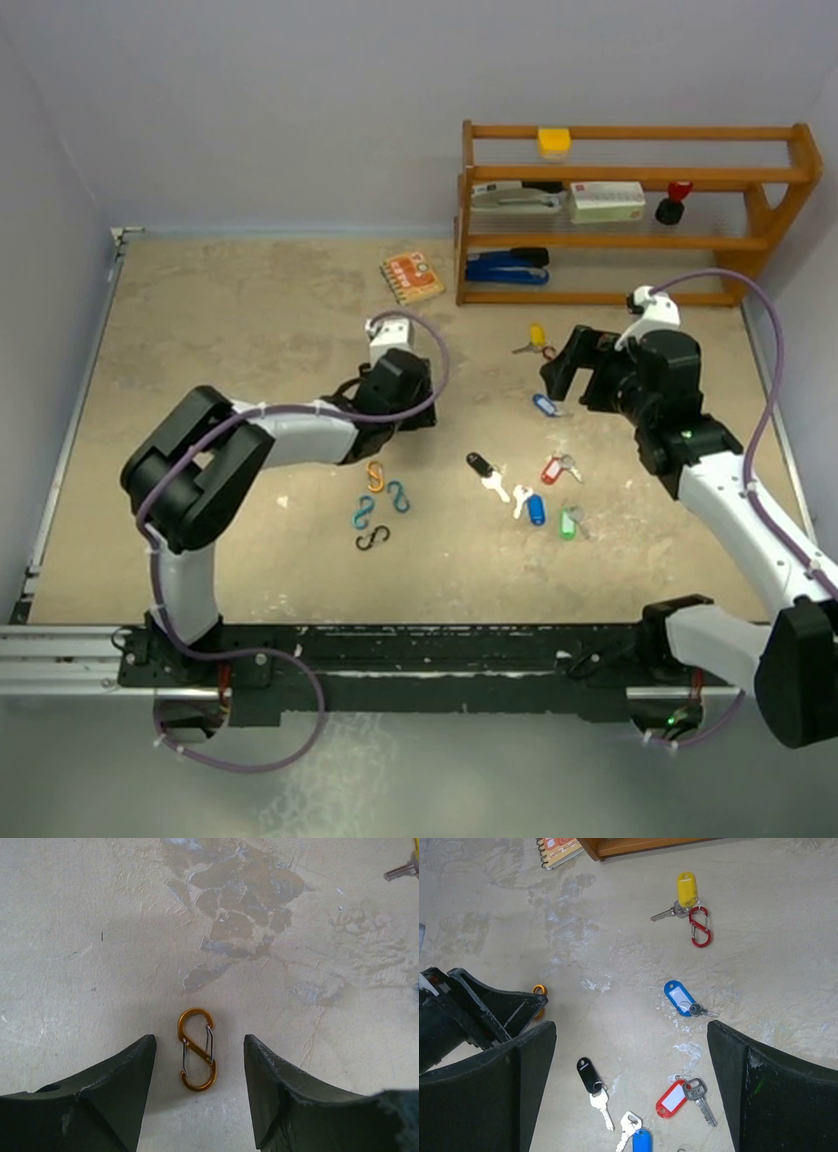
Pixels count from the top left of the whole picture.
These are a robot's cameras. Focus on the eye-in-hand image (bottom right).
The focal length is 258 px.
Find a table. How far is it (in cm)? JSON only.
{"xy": [615, 923], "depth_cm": 35.5}
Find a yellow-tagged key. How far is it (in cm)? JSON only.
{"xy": [686, 890], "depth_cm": 32.1}
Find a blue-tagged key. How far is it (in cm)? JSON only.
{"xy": [681, 999], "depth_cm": 30.0}
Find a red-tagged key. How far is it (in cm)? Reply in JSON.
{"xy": [673, 1099], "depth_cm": 28.5}
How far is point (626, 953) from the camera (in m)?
0.341
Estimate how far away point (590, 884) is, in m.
0.381
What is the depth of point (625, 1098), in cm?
31.0
